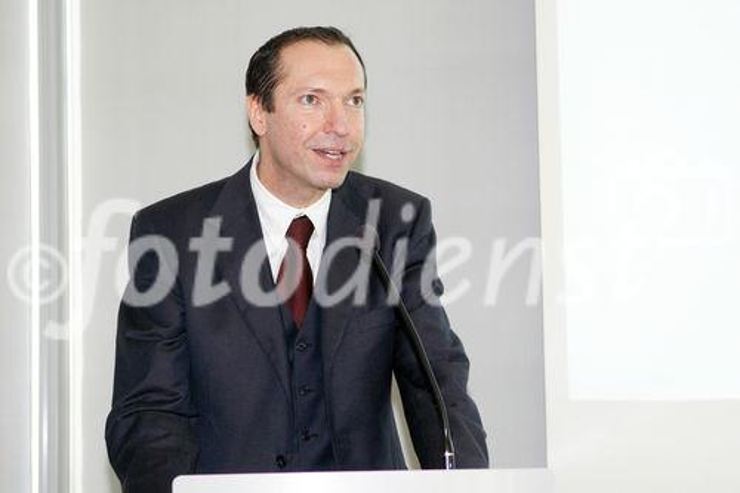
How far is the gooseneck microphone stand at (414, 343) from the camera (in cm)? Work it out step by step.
Edges: (376, 247), (454, 467)
Real span ≈ 26.6 cm
Apparent span = √((454 - 376)² + (467 - 247)²) = 233 px
Focal length ≈ 3230 px
Distance from the camera = focal length · real span / apparent span = 3230 · 26.6 / 233 = 368.7 cm
